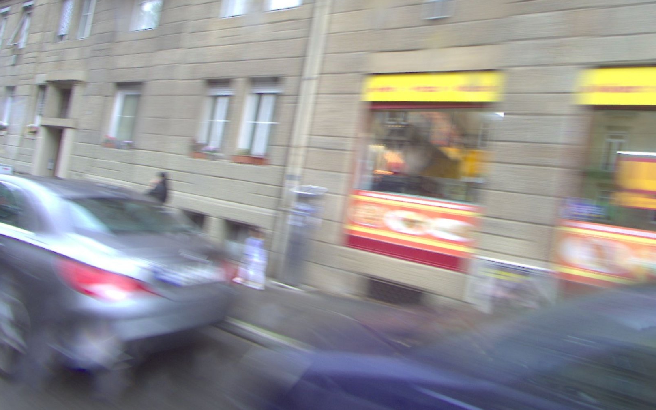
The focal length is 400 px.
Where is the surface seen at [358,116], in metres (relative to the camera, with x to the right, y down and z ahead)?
(0.54, -1.52, 7.12)

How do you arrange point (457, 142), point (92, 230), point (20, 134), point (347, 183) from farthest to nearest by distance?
point (20, 134)
point (457, 142)
point (347, 183)
point (92, 230)

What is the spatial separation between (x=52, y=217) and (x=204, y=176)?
19.8ft

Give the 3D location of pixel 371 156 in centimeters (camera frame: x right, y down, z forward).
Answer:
(92, -98, 836)

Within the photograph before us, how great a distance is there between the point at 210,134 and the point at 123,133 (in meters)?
3.80

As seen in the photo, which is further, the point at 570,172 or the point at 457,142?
the point at 457,142

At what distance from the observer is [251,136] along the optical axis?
9.20 metres

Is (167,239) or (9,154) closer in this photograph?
(167,239)

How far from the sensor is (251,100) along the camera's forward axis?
8925 mm

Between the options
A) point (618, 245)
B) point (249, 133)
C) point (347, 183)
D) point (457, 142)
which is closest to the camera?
point (618, 245)

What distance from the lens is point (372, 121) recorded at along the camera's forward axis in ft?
24.9

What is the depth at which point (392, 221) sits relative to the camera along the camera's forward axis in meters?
6.83

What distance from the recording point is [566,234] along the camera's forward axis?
17.7 ft

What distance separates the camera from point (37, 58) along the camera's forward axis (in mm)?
14318

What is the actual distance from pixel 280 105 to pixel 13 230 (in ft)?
18.4

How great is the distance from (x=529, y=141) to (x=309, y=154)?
12.3 feet

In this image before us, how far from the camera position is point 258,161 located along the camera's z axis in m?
8.26

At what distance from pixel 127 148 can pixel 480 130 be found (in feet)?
30.2

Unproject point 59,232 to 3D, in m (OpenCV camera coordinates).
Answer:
(-1.97, 0.20, 2.98)

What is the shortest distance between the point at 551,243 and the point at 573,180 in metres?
0.89

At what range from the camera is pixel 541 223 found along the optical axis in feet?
17.7

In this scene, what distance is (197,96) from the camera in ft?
31.4

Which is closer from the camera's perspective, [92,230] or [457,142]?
[92,230]
